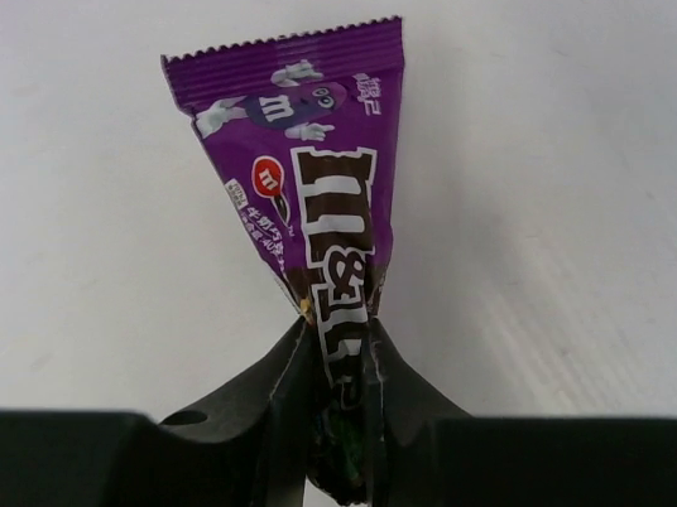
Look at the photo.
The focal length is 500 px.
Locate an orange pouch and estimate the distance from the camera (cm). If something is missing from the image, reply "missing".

missing

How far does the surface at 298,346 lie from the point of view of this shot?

roughly 11.7 cm

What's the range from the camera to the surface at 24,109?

roughly 22.9 cm

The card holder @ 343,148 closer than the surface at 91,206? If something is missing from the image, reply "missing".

missing

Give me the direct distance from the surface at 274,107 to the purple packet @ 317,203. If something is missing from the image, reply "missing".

roughly 2.9 cm

